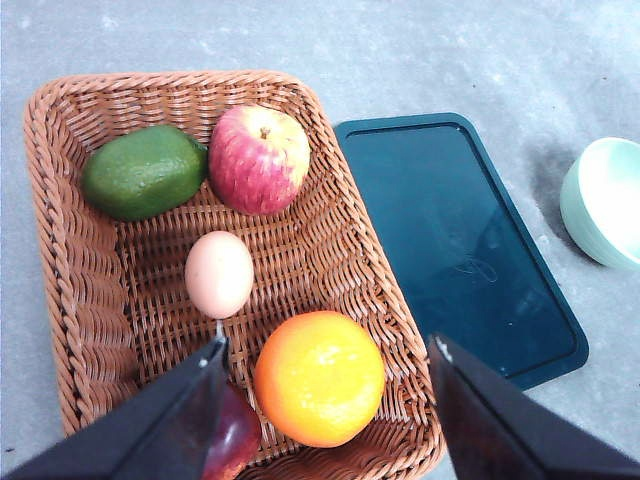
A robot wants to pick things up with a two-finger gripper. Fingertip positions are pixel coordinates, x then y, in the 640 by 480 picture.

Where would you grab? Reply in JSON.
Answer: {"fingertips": [[167, 282], [265, 283]]}

